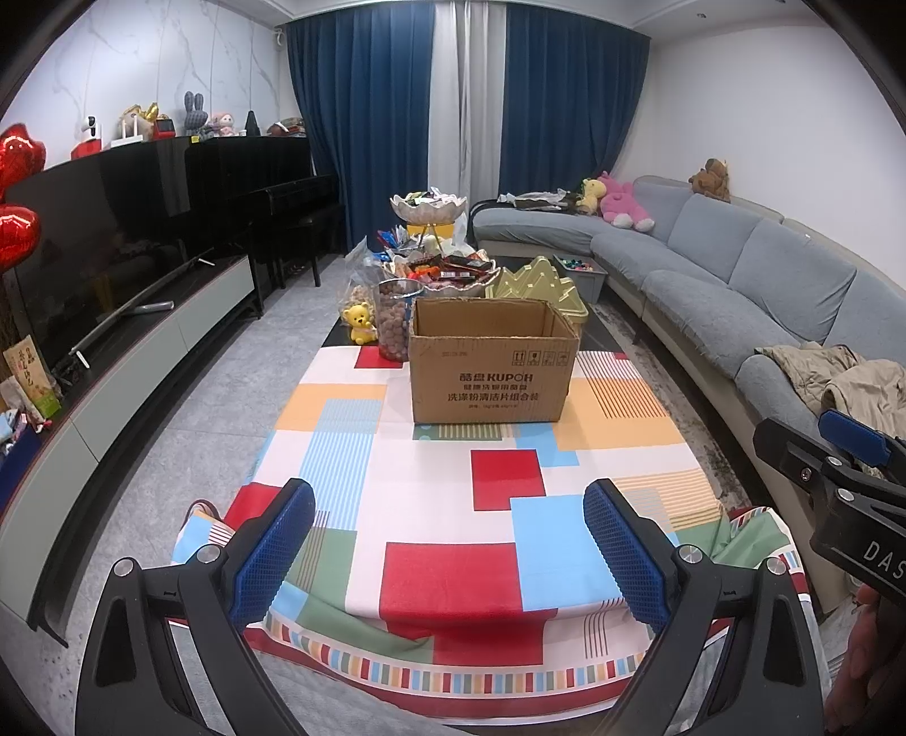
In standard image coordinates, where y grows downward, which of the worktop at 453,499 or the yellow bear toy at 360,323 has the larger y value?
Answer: The worktop
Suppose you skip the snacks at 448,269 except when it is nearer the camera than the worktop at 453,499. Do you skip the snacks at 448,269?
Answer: Yes
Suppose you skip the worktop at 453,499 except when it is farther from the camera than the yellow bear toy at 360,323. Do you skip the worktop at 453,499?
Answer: Yes
